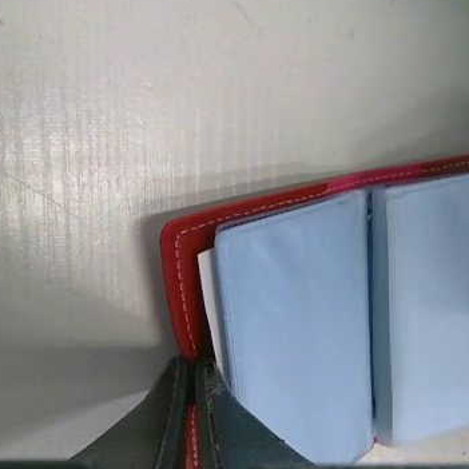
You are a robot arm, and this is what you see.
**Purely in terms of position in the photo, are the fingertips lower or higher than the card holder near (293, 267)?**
lower

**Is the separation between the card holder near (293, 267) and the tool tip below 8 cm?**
yep

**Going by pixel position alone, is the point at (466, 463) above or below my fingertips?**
below

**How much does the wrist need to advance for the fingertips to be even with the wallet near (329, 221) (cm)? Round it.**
~4 cm

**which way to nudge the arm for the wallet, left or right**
right

